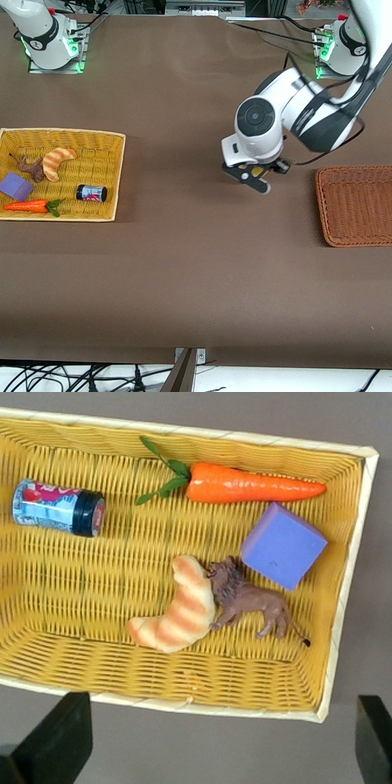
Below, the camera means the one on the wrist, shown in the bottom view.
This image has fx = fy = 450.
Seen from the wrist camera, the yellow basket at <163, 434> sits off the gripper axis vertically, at 13 centimetres up.
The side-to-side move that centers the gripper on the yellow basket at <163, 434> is 7 centimetres to the left.
